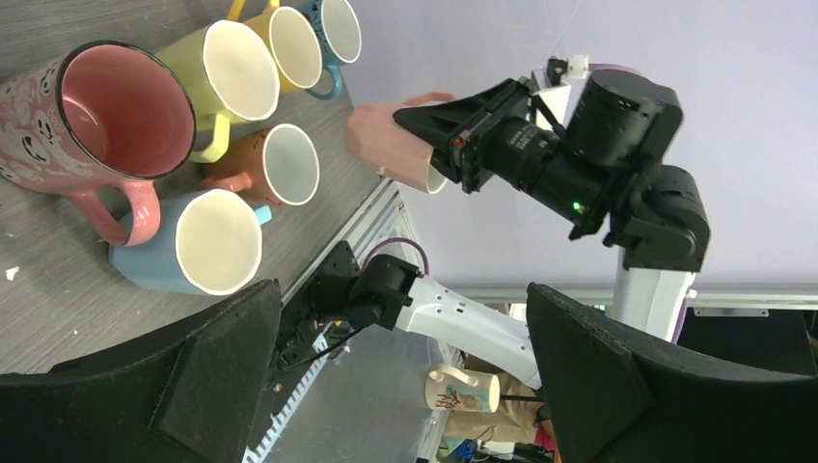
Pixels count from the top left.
Scanning the photo from left to right, which object comes up first: the orange mug at pixel x=268, y=169 or the beige mug at pixel x=461, y=390? -> the orange mug
In a horizontally flipped copy of this image, which side of the orange mug at pixel x=268, y=169 would the beige mug at pixel x=461, y=390 be on, left or right? -> left
Treating the picture as a map oriented with south at the top, which is further south: the beige mug at pixel x=461, y=390 or the pink mug at pixel x=382, y=144? -> the pink mug
In a top-to-bottom list of what's in the photo, would the beige mug at pixel x=461, y=390 be placed ahead of the orange mug at pixel x=268, y=169? -> no
